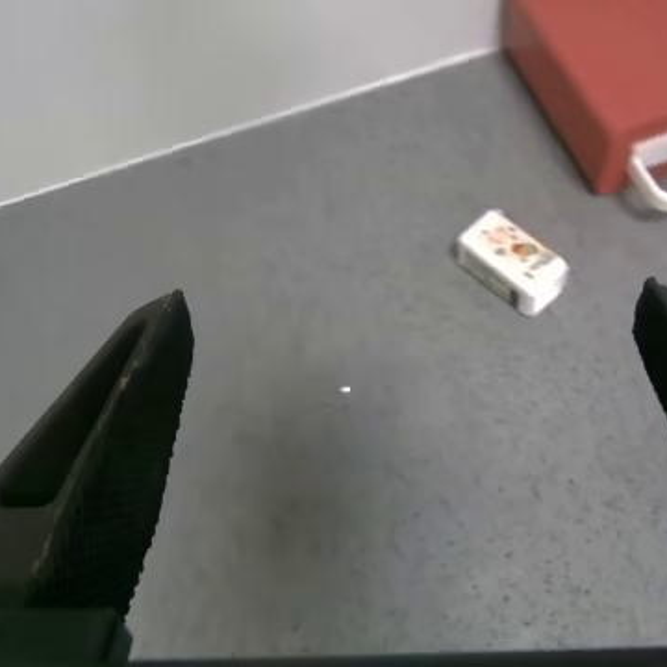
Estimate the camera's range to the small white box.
The small white box sits about 457 mm away.

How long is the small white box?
Maybe 84 mm.

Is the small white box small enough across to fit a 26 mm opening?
no

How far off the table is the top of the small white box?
Its top is 41 mm up.

